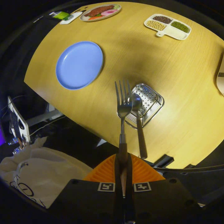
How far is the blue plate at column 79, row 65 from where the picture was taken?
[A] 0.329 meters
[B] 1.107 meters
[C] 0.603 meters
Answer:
[A]
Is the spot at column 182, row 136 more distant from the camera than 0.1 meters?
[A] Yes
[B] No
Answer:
[A]
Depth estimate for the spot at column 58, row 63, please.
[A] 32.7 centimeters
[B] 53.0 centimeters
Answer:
[A]
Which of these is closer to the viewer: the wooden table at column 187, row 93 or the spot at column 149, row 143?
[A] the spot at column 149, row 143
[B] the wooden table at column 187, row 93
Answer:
[B]
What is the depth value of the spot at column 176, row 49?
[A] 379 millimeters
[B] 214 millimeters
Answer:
[B]
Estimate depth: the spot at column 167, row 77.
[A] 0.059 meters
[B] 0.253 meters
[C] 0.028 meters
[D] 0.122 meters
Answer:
[B]
